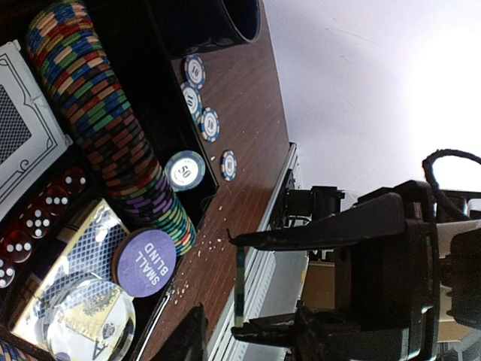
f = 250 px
In a top-to-bottom list of what's in the photo, would the dark blue cup be placed after the purple disc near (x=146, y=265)? Return JSON.
=> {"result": "no"}
Pushing the purple disc from its right side in the image, would it travel toward the middle or the edge of the photo? Return JSON.
=> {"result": "the edge"}
With y measured upward from the image's bottom edge, is the y of the dark blue cup greater than the y of the purple disc? Return JSON.
=> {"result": "yes"}
